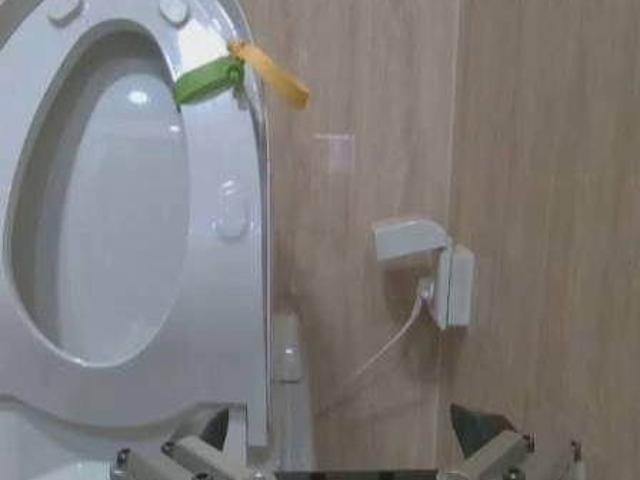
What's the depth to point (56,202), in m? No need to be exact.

Its depth is about 0.57 metres.

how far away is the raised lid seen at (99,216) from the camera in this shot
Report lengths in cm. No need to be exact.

Maybe 58 centimetres.

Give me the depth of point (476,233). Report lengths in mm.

Roughly 724 millimetres from the viewpoint.

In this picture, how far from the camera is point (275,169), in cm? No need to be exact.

Maybe 86 centimetres.

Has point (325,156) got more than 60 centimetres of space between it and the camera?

Yes.

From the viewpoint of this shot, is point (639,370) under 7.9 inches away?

No.

